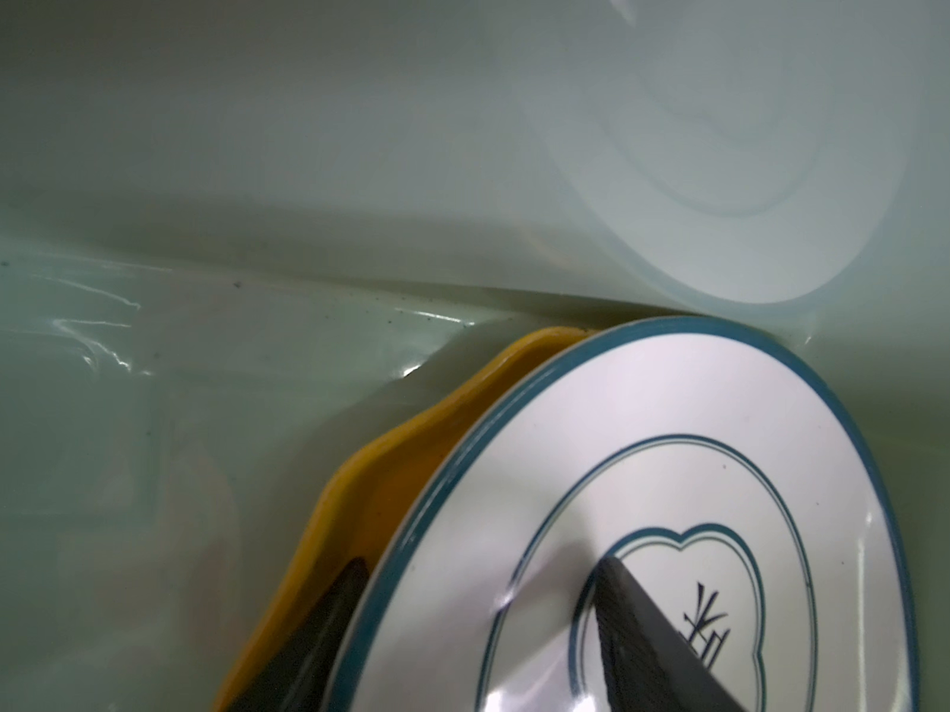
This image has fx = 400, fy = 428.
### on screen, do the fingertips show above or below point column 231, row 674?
Above.

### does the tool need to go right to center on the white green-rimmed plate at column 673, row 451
Yep.

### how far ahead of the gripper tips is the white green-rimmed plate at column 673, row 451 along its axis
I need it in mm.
17 millimeters.

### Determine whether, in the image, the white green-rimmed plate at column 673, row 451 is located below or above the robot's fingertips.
Above.

